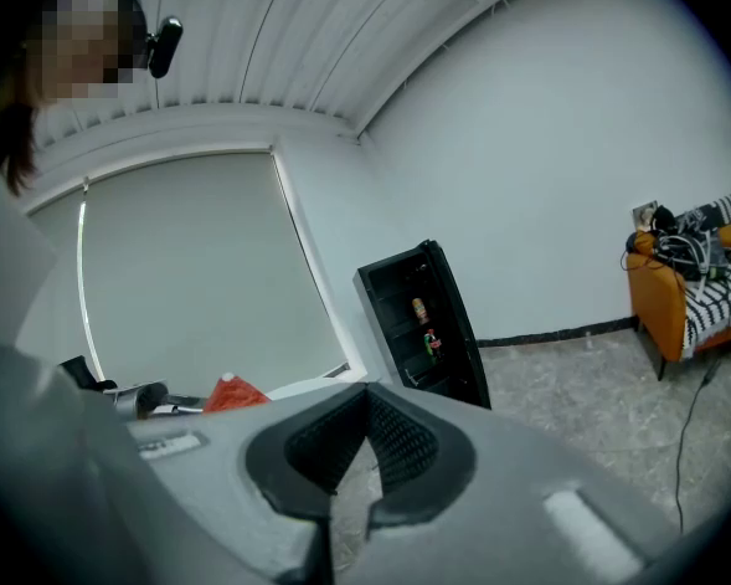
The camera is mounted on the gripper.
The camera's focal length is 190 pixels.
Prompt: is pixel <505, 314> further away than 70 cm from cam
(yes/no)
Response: yes

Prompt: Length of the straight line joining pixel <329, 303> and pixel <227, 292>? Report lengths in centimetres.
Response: Straight line: 72 cm.

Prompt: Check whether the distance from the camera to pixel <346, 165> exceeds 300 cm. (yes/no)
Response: no

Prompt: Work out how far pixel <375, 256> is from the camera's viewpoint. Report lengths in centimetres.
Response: Estimated at 158 cm.

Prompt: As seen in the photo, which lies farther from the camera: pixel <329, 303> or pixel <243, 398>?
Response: Pixel <329, 303>.

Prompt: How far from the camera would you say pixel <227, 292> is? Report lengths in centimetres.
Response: About 108 cm from the camera.

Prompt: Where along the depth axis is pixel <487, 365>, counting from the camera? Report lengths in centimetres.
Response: Close to 135 cm.

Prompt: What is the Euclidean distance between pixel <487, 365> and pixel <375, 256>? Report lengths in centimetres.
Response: Roughly 133 cm.

